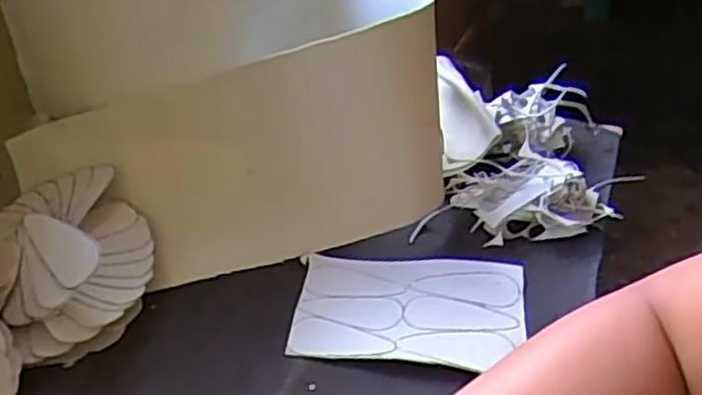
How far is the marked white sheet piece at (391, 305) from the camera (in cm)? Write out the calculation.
Edges: (294, 309), (526, 330)
Physical span ≈ 15.5 cm
Span in pixels = √((526 − 294)² + (330 − 309)²) = 233 px
Focal length ≈ 720 px
Distance = focal length × physical span / span in pixels = 720 × 15.5 / 233 = 47.9 cm
